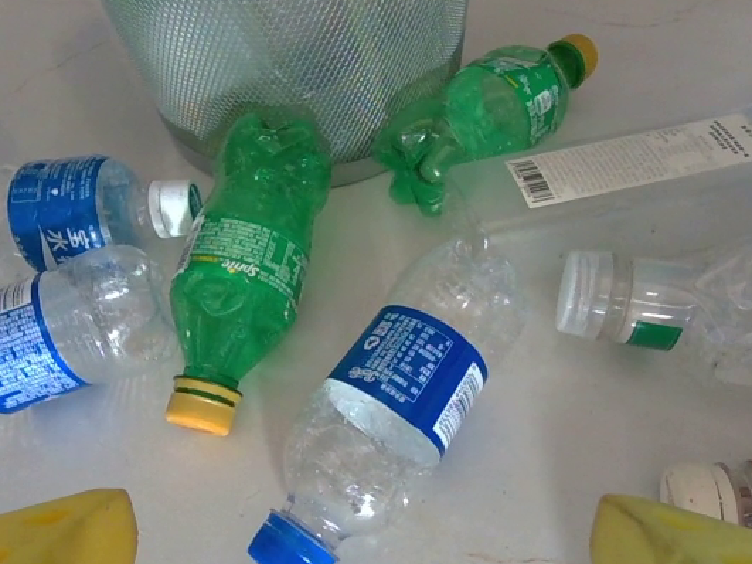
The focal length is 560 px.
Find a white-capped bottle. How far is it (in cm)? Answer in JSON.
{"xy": [87, 322], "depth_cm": 24.3}
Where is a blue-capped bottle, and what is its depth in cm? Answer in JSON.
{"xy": [383, 420], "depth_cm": 20.5}
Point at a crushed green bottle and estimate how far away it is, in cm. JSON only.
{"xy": [506, 101], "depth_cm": 30.1}
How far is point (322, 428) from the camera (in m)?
0.207
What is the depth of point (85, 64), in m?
0.456
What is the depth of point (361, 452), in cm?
20.4
